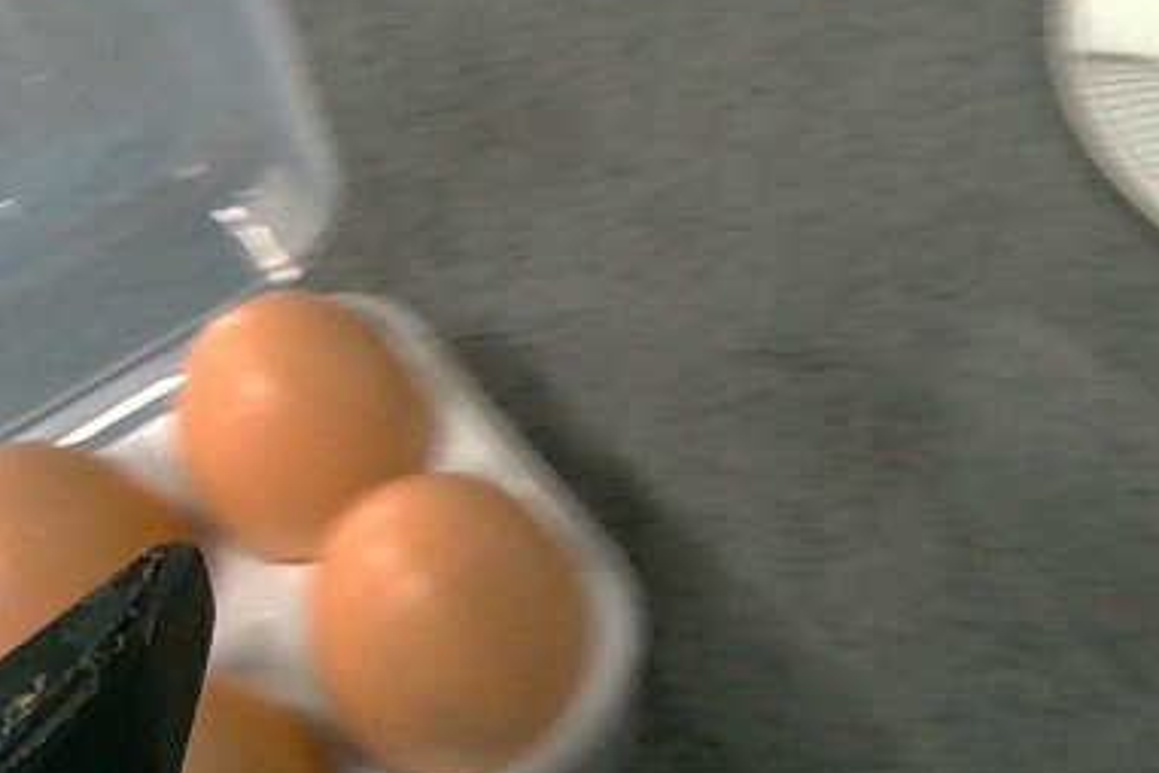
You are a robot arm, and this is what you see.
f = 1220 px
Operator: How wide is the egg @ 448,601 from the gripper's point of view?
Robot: 4.3 centimetres
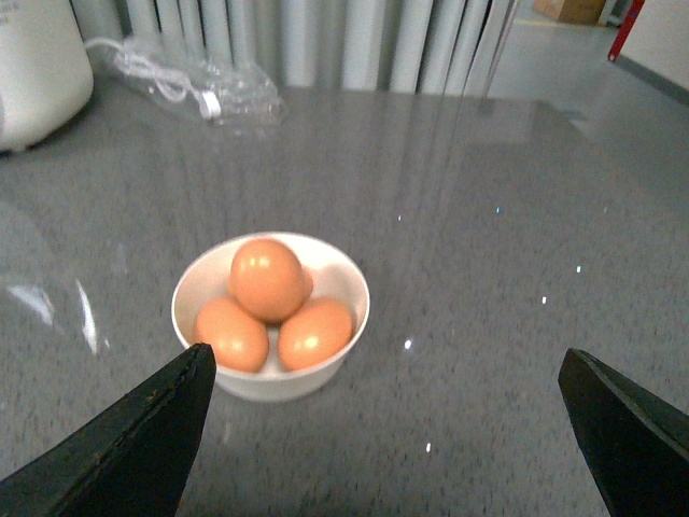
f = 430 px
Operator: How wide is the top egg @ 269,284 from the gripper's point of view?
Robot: 4.9 centimetres
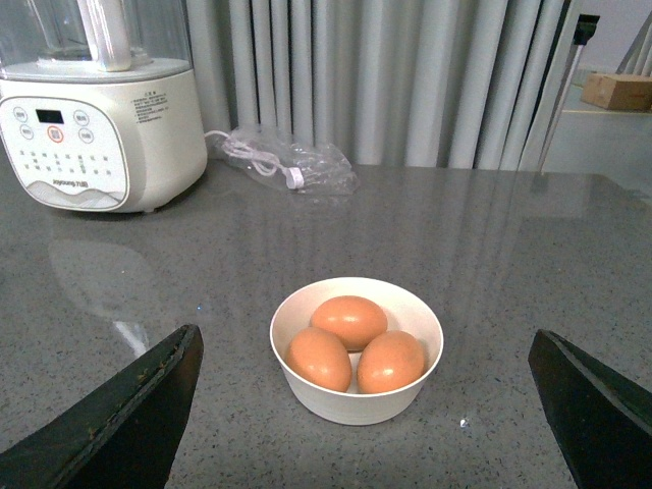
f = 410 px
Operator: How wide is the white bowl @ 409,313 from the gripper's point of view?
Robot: 11.5 centimetres
